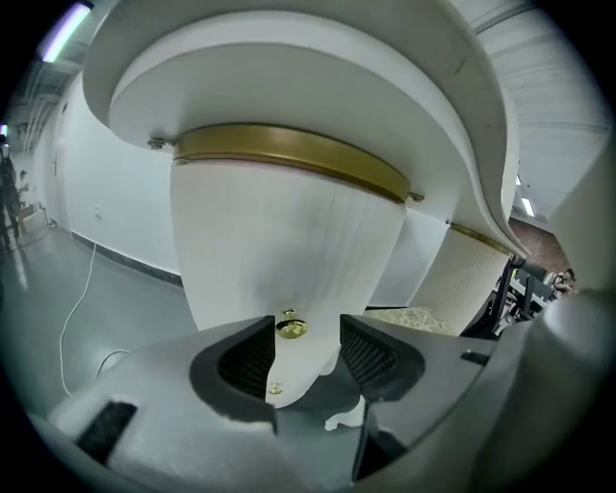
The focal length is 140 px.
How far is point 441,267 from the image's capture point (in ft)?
1.47

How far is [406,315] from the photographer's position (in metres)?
0.37

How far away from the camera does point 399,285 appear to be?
586 mm

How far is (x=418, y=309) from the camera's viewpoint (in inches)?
15.71

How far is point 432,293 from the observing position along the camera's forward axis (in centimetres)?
45.5

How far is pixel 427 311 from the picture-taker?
391mm

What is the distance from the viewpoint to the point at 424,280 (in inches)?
20.90
